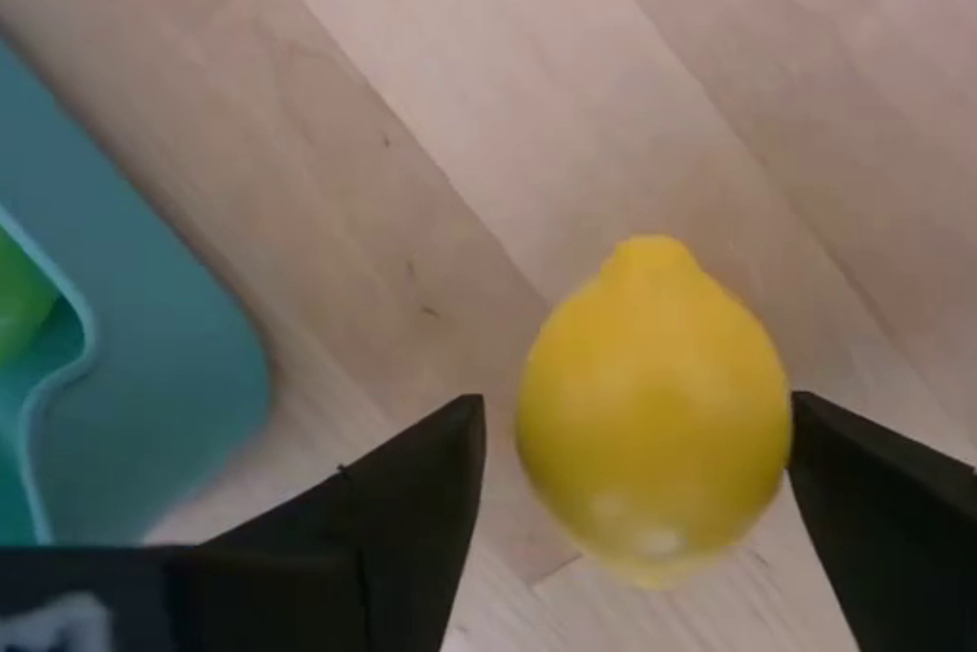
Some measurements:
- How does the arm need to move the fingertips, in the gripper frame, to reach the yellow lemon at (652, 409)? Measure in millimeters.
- right by 1 millimetre, then up by 13 millimetres, then back by 20 millimetres
